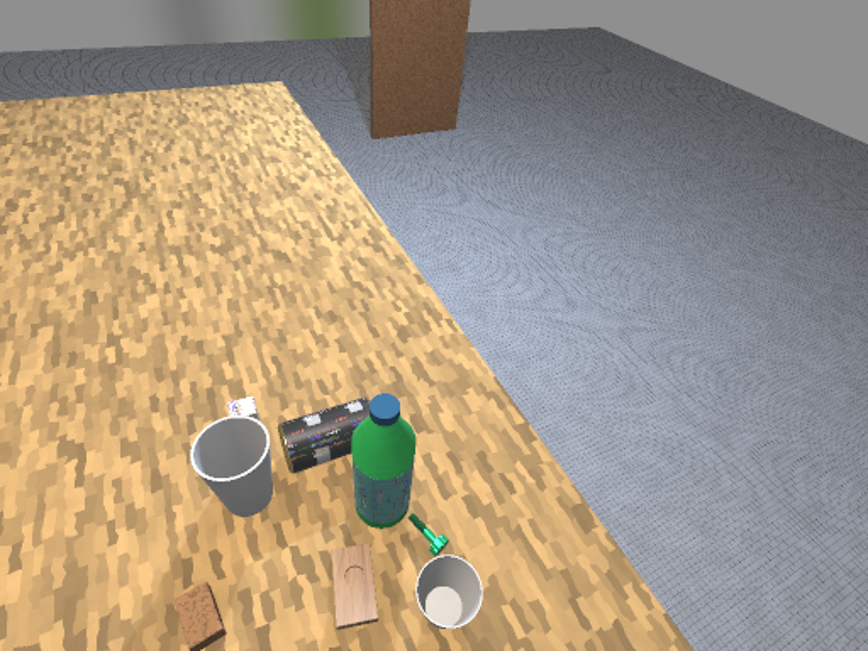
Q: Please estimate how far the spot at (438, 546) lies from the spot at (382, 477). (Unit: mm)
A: 128 mm
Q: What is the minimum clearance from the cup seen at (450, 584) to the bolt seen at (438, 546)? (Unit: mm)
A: 26 mm
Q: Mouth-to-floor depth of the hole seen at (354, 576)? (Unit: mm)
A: 4 mm
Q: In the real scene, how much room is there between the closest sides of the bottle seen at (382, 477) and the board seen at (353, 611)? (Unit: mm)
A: 23 mm
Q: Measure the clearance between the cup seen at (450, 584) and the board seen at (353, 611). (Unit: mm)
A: 47 mm
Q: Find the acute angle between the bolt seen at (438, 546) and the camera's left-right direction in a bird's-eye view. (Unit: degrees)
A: 45 deg
